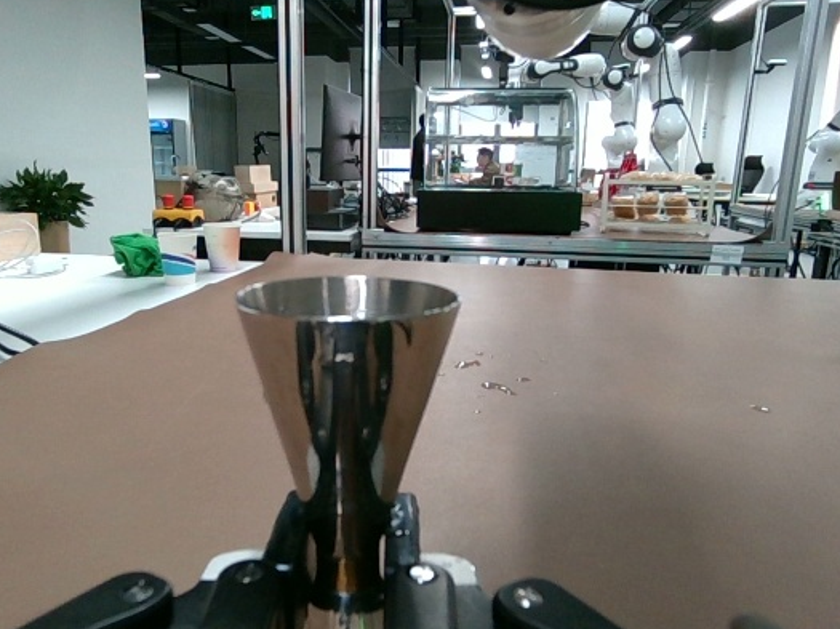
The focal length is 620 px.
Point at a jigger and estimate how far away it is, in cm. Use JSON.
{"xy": [346, 348], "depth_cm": 10.9}
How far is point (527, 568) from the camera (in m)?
0.299
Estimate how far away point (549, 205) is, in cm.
184.4
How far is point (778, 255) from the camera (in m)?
1.683
